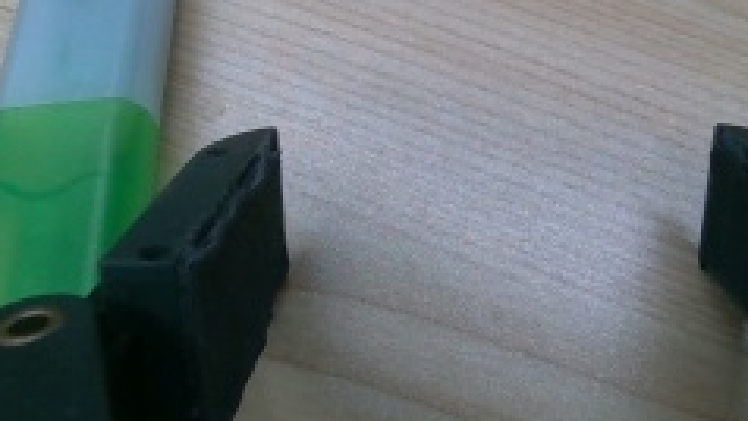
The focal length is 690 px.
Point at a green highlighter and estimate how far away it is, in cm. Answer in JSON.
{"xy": [61, 193], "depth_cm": 9.6}
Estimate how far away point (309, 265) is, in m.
0.107
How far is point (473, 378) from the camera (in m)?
0.099
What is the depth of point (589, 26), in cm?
13.1
